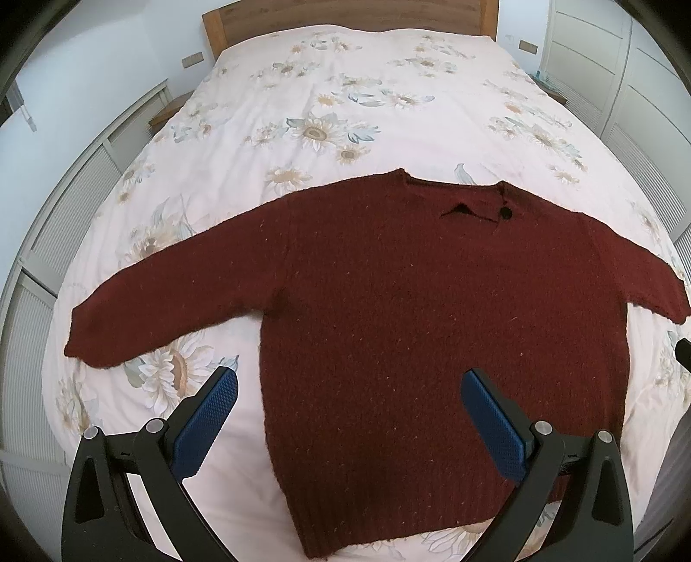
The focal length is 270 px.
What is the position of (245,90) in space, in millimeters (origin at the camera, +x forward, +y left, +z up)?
(680, 357, 712)

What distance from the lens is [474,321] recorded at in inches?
10.06

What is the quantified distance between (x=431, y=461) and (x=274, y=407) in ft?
0.51

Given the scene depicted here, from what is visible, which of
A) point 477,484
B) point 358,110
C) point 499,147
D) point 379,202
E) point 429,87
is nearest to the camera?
point 477,484

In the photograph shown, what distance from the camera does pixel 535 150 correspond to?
41.3cm

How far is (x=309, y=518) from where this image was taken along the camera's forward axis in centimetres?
17.4

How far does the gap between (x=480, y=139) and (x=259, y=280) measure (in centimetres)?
50.1

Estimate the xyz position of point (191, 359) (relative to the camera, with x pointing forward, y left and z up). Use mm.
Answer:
(257, 175, -76)

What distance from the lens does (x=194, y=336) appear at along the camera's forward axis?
0.885 feet

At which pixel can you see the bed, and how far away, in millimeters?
(345, 87), 602 millimeters

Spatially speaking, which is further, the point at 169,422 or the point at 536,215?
the point at 536,215

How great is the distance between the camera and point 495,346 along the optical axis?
0.24 metres

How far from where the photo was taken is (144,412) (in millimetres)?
226

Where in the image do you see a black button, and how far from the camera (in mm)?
[506, 212], 318 mm

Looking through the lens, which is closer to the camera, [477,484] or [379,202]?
[477,484]

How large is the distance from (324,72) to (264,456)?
3.364ft

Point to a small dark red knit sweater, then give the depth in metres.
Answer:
[410,311], 0.266 metres

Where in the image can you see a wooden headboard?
(345,17)

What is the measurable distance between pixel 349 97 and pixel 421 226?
1.623 ft

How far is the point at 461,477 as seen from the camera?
185 mm

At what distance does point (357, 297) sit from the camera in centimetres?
27.7
